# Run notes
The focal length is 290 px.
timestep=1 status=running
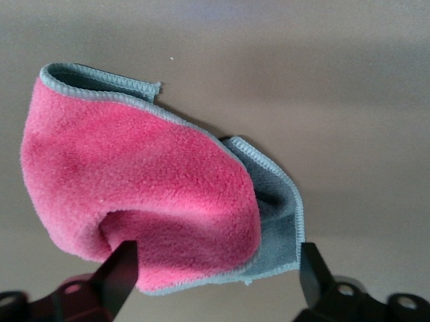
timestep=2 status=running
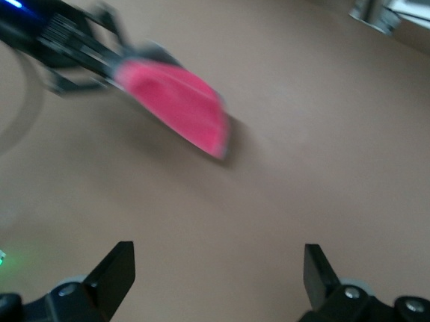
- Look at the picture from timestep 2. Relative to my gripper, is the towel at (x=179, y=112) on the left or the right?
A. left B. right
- A
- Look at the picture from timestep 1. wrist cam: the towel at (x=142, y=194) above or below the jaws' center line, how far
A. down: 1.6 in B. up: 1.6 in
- B
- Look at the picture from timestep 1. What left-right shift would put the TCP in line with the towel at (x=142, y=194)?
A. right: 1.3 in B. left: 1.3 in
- B
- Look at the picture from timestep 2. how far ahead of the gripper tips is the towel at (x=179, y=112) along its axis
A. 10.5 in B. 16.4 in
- A
